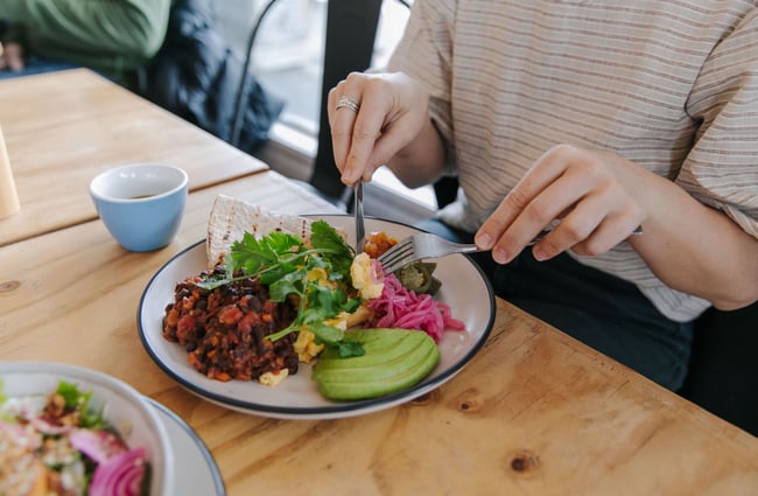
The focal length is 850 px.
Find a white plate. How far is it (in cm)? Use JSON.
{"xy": [299, 386], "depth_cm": 58.4}
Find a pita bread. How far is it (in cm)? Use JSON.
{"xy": [244, 222], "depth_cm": 71.7}
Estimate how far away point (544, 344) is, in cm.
64.5
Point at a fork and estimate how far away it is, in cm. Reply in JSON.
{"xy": [436, 248], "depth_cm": 67.0}
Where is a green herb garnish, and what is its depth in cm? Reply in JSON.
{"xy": [295, 279], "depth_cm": 60.3}
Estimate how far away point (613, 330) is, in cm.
81.8
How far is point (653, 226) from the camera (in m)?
0.685
